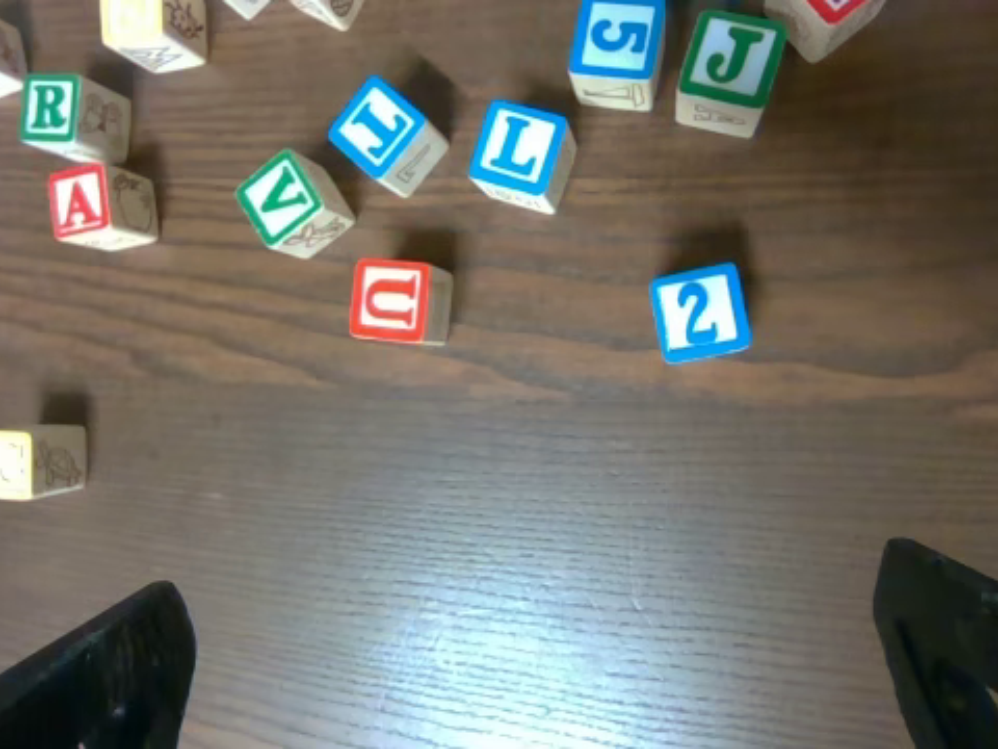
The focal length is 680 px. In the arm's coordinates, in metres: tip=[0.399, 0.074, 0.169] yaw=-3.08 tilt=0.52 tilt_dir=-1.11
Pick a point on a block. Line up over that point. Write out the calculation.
Block: pixel (726, 82)
Going straight down, the gripper lands at: (605, 480)
Gap right in the picture ≈ 0.044 m
Gap up in the picture ≈ 0.140 m
Picture right, in the arm's axes = (cos(yaw), sin(yaw)) = (cos(-3.08), sin(-3.08)) = (-0.998, -0.062)
Picture up, in the arm's axes = (-sin(yaw), cos(yaw)) = (0.062, -0.998)
Move = gap right × picture right + gap up × picture up = 0.044 × (-0.998, -0.062) + 0.140 × (0.062, -0.998) = (-0.035, -0.142) m
Goal = tip + move = (0.399, 0.074) + (-0.035, -0.142) = (0.364, -0.068) m
Length of the move = √((-0.035)² + (-0.142)²) = 0.146 m
Lined up before moving (within 0.02 m)? 0.146 ≥ 0.02, so no
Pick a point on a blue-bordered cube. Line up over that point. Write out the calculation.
Blue-bordered cube: pixel (387, 138)
Going straight down, the gripper lands at: (605, 480)
Gap right in the picture ≈ -0.079 m
Gap up in the picture ≈ 0.129 m
Picture right, in the arm's axes = (cos(yaw), sin(yaw)) = (cos(-3.08), sin(-3.08)) = (-0.998, -0.062)
Picture up, in the arm's axes = (-sin(yaw), cos(yaw)) = (0.062, -0.998)
Move = gap right × picture right + gap up × picture up = -0.079 × (-0.998, -0.062) + 0.129 × (0.062, -0.998) = (0.087, -0.124) m
Goal = tip + move = (0.399, 0.074) + (0.087, -0.124) = (0.486, -0.050) m
Length of the move = √(0.087² + (-0.124)²) = 0.151 m
Lined up before moving (within 0.02 m)? 0.151 ≥ 0.02, so no
